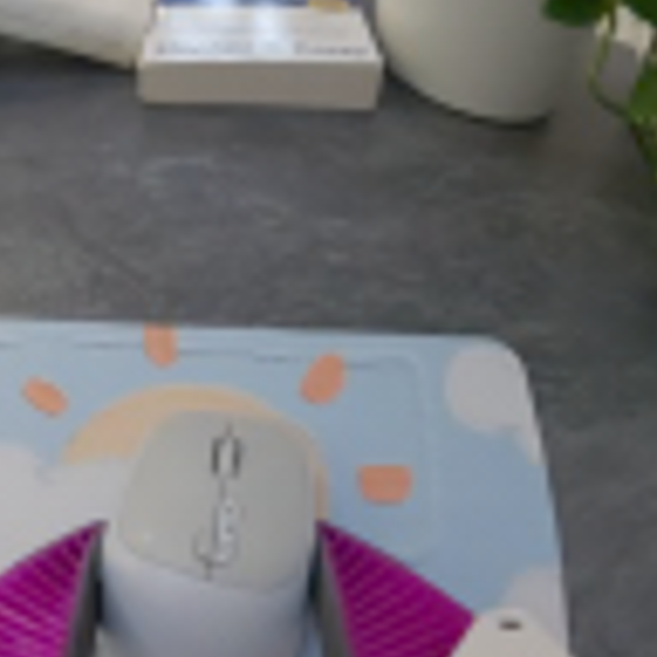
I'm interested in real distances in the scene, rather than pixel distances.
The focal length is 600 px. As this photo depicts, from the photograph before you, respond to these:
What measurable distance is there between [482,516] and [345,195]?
0.169 meters

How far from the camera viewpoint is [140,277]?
0.829ft

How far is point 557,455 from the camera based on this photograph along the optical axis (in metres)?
0.235

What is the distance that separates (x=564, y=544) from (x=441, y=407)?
0.078m

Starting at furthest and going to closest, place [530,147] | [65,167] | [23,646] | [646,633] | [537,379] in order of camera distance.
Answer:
[530,147]
[65,167]
[537,379]
[646,633]
[23,646]

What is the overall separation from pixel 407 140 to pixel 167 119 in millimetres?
138

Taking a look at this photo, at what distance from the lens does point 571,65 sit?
33.2 cm

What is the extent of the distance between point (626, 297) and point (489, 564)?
6.52 inches

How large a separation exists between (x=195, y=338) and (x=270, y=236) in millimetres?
66

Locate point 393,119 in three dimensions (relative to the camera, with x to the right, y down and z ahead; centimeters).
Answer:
(4.3, -12.3, 34.3)

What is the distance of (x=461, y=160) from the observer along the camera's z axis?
0.330 metres

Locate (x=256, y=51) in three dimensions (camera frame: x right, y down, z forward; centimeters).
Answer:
(-3.6, -15.8, 31.5)

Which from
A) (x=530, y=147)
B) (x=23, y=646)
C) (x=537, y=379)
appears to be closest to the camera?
(x=23, y=646)

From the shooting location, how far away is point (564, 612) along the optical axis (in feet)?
0.646

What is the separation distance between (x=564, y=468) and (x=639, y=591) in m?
0.067

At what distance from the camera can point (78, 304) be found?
0.240 metres

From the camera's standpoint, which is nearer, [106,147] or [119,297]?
[119,297]

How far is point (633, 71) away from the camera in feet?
1.489

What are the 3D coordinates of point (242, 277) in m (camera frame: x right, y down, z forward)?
(-0.037, -0.023, 0.261)

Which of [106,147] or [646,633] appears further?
[106,147]

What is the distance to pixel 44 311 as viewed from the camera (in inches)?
9.27

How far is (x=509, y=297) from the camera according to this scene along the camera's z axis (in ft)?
0.912

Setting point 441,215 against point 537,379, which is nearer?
point 537,379
